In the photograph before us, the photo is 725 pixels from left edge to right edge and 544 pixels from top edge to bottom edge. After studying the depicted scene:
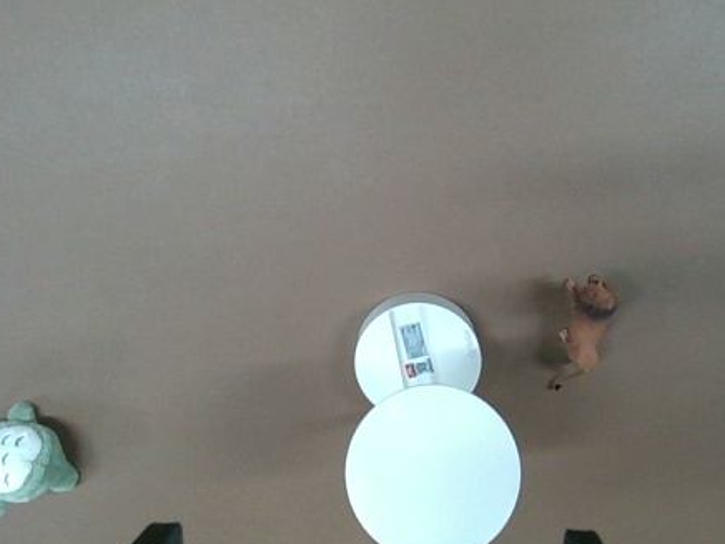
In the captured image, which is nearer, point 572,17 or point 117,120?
point 572,17

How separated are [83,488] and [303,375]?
0.875 ft

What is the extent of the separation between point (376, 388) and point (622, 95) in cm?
34.2

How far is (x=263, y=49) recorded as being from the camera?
571 mm

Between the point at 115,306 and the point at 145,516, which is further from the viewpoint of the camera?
the point at 145,516

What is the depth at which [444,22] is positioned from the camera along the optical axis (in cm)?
55.8

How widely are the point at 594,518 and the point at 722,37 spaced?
0.482m

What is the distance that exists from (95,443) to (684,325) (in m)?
0.601

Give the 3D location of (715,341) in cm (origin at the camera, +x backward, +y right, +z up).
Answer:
(-60.4, 34.8, -6.8)

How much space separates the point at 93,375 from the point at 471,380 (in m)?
0.369

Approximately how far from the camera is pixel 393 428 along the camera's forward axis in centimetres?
42.4

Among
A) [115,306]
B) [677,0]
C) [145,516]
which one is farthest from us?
[145,516]

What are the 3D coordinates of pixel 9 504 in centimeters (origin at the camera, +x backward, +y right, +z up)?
(-68.7, -37.1, -24.6)

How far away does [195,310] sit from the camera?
0.627 metres

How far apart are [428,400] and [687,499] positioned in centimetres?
40.3

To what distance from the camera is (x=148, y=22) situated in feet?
1.878

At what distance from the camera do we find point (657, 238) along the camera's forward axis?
0.587 metres

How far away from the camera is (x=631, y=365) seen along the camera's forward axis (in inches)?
24.19

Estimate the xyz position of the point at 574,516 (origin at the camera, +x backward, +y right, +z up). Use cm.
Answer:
(-65.5, 22.7, -26.2)

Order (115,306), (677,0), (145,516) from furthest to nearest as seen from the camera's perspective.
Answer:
(145,516) → (115,306) → (677,0)

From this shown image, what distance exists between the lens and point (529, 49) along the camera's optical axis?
558mm

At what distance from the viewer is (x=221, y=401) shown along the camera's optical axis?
647 millimetres

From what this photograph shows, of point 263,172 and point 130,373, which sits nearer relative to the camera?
point 263,172
